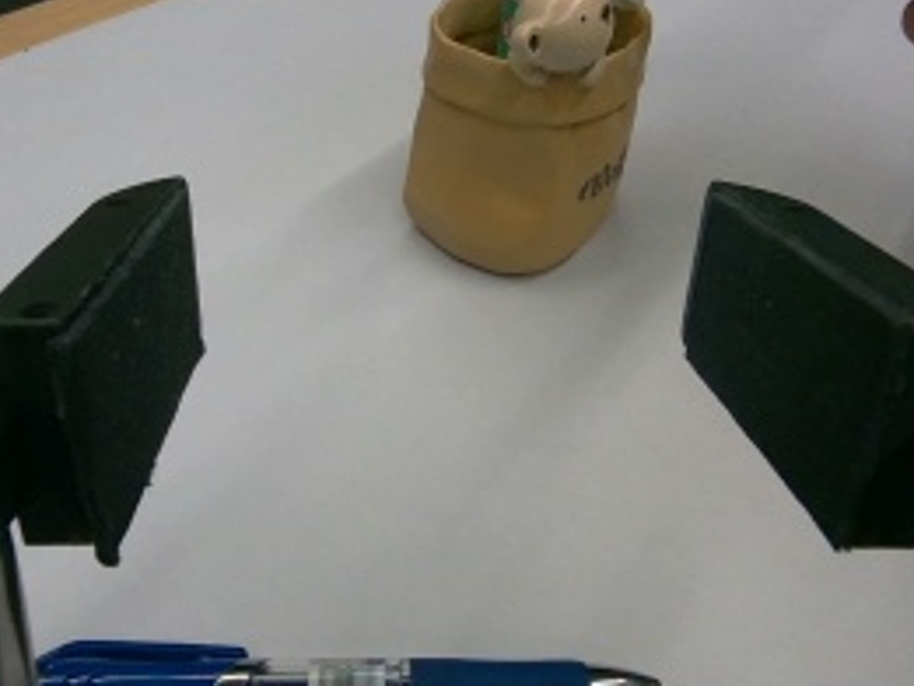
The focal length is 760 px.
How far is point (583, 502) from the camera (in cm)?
20.3
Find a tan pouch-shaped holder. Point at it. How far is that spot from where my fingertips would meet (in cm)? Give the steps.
Where the fingertips would meet: at (458, 309), depth ≈ 11.2 cm
Tan pouch-shaped holder: at (520, 145), depth ≈ 23.6 cm
Ahead = object depth − fingertip depth = 23.6 − 11.2 = 12.4 cm
Right of the fingertips ≈ 3.1 cm
Down from the fingertips ≈ -4.4 cm
Total distance = √(ahead² + right² + down²) = √(12.4² + 3.1² + (-4.4)²) = 13.5 cm
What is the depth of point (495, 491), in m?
0.20
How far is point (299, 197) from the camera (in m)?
0.30
